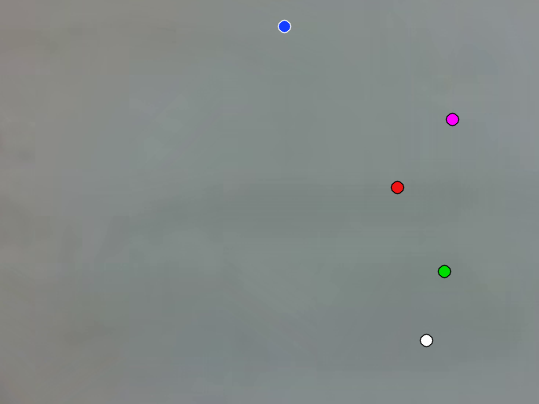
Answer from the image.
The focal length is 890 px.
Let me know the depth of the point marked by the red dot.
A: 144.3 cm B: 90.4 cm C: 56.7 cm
C
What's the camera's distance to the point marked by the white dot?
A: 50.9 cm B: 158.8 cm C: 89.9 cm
A
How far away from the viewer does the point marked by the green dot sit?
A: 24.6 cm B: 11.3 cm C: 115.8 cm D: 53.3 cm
D
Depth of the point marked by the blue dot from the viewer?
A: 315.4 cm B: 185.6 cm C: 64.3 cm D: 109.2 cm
C
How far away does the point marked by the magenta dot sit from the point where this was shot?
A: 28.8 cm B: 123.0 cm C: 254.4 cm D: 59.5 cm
D
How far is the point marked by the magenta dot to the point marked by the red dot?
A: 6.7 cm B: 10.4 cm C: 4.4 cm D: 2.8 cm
A
